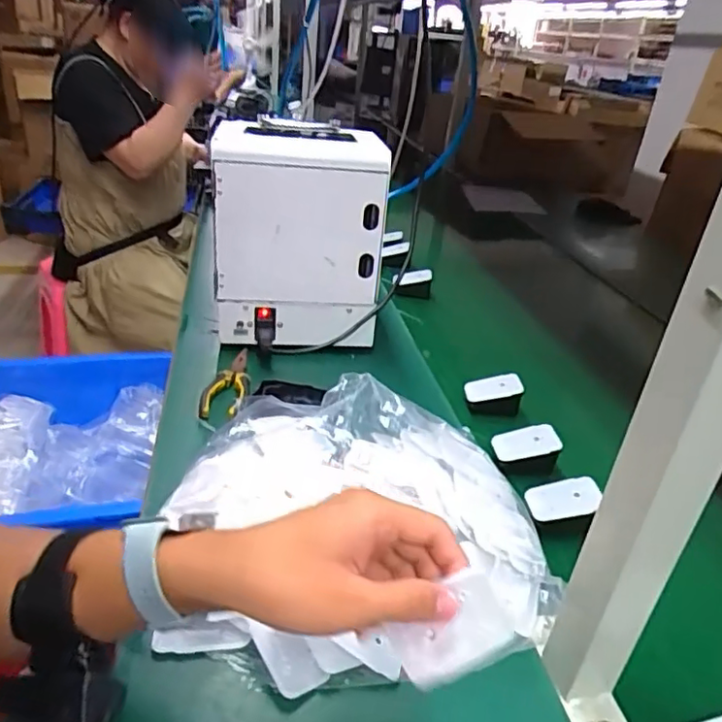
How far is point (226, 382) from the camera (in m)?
0.706
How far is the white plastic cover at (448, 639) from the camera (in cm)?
32.6
